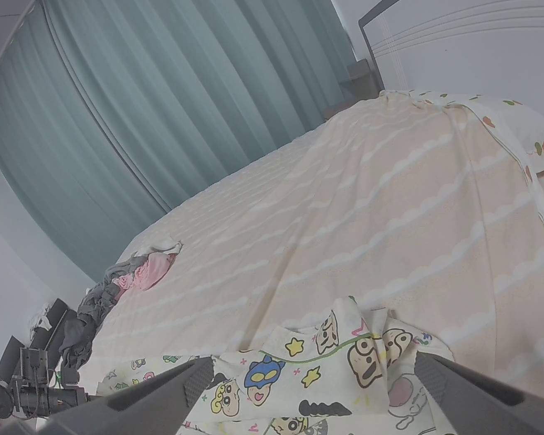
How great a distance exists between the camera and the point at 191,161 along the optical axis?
154.0cm

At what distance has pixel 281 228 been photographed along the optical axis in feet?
1.472

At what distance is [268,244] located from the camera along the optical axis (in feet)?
1.408

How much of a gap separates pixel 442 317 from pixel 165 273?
70.2 centimetres

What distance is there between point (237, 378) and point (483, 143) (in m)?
0.440

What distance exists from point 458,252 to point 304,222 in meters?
0.257

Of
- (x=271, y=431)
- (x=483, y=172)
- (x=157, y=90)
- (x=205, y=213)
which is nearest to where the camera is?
(x=271, y=431)

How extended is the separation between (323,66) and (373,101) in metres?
0.888

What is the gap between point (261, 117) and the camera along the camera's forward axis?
4.537ft

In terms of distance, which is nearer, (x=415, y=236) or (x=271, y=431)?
(x=271, y=431)

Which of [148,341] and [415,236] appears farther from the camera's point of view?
[148,341]

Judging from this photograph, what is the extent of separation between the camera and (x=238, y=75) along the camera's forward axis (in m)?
1.255

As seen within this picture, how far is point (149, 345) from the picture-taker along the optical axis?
1.256 feet

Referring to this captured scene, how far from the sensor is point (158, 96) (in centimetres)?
131.7

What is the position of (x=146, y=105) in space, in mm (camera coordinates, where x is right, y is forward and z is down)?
(-879, 1345, -785)

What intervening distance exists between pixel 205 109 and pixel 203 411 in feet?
5.061

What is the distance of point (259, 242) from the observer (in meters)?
0.455

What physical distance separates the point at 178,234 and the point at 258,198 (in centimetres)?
42.7

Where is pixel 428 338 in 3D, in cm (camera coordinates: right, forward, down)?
(13.2, 13.4, 10.1)

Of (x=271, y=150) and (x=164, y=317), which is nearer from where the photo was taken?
(x=164, y=317)

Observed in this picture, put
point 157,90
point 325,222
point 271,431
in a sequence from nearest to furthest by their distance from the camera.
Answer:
point 271,431
point 325,222
point 157,90

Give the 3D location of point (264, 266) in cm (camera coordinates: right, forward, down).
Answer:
(-1.5, 37.7, 8.6)

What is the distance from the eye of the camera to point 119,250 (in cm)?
196.7
